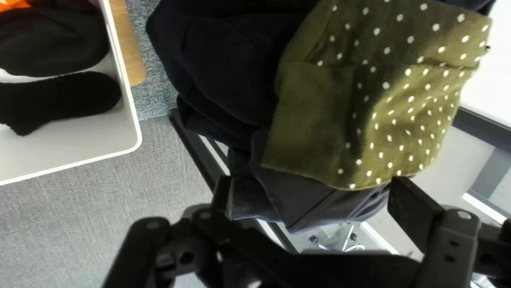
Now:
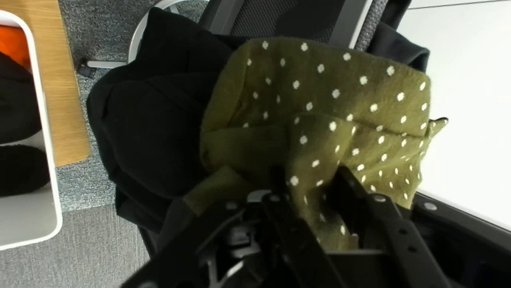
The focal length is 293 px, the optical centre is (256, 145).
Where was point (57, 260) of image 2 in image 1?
[114, 166]
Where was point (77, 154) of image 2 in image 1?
[135, 78]
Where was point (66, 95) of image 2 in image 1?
[119, 21]
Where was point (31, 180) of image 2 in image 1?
[104, 102]
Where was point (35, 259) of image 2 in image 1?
[96, 165]
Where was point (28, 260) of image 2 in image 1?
[92, 166]
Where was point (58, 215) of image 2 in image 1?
[137, 132]
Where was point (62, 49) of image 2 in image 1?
out of view
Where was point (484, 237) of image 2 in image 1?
on the gripper
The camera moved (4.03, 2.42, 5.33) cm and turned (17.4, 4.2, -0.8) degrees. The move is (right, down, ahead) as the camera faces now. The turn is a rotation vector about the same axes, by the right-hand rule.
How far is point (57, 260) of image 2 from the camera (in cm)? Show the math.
In image 1: (114, 166)
Lens distortion: small
Corrected for the turn = (114, 166) rotated by (-17.4, -4.2, 0.8) degrees = (74, 261)
Shift in x = 74 - 57 = 17 px
Pixels from centre = 74 - 256 = -182 px
Depth = (focal length × move right - pixels from centre × move ahead) / shift = (293 × 4.03 - (-182) × 5.33) / 17 = (1180.79 - (-970.06)) / 17 = 2150.85 / 17 = 126.5 cm
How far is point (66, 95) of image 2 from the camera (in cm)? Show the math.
In image 1: (119, 21)
Lens distortion: small
Corrected for the turn = (119, 21) rotated by (-17.4, -4.2, 0.8) degrees = (105, 112)
Shift in x = 105 - 66 = 39 px
Pixels from centre = 105 - 256 = -151 px
Depth = (focal length × move right - pixels from centre × move ahead) / shift = (293 × 4.03 - (-151) × 5.33) / 39 = (1180.79 - (-804.83)) / 39 = 1985.62 / 39 = 50.9 cm
